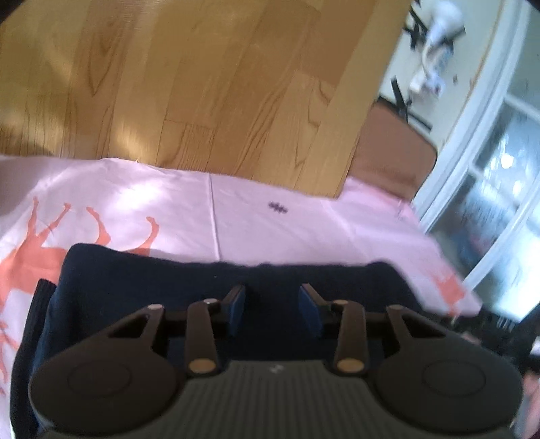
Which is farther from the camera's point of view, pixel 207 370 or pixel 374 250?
pixel 374 250

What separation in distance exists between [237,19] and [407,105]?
38.3cm

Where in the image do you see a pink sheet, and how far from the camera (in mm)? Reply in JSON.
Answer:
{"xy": [270, 223], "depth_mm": 322}

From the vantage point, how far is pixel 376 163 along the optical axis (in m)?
0.50

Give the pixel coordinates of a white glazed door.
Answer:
(489, 189)

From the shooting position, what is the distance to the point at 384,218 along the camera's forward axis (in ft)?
1.55

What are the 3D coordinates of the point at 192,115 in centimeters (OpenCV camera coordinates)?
(-11.7, -16.1, 33.1)

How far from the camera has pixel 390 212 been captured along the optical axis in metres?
0.52

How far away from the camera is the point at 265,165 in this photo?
1.378 feet

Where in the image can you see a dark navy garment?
(152, 277)

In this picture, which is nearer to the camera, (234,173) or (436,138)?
(234,173)

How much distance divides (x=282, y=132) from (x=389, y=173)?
289 millimetres

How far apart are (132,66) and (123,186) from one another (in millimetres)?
170

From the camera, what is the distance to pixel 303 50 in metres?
0.32

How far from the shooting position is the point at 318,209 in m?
0.41

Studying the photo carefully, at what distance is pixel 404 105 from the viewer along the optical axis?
1.440 feet

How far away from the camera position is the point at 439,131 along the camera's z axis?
519 millimetres

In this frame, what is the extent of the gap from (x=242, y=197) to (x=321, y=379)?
0.32 metres

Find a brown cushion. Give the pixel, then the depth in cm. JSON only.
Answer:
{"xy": [392, 152], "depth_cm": 49.8}

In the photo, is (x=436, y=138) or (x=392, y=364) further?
(x=436, y=138)

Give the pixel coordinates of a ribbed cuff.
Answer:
(37, 304)

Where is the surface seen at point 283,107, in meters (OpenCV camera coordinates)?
(0.017, -0.186, 0.367)
